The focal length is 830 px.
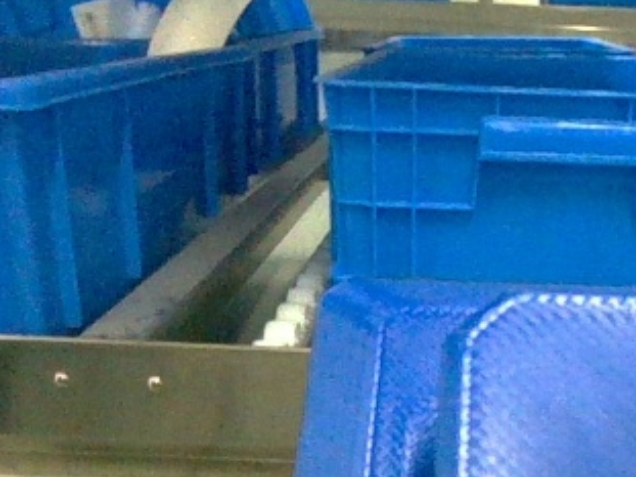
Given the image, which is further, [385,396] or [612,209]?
[612,209]

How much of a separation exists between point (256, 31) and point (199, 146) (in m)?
0.295

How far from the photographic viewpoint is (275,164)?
1121mm

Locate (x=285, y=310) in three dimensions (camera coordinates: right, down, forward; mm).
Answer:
(-22, 54, 625)

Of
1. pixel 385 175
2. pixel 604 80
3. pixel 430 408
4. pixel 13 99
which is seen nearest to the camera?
pixel 430 408

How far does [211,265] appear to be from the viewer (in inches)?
26.04

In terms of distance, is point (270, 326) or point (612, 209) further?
point (270, 326)

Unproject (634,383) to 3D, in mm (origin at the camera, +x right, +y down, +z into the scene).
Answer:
(24, 11, 58)

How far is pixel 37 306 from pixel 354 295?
493mm

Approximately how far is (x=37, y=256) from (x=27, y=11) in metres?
0.594

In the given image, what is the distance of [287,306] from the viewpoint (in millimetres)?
630

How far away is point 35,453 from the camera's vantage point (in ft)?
1.799

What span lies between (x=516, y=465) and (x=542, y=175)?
1.605 ft

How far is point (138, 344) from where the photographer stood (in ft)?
1.686

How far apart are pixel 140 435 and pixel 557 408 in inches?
19.74

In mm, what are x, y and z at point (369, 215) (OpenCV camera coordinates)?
(36, -15, 558)

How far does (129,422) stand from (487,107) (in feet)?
0.972

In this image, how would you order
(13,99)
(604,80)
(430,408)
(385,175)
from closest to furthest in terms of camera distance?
(430,408) → (13,99) → (385,175) → (604,80)

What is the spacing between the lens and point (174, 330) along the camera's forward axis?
577 mm

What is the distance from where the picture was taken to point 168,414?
52.2cm

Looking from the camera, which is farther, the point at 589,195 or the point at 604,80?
the point at 604,80

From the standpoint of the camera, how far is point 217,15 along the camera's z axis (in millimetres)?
906

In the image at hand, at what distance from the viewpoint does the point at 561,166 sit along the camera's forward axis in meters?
0.520
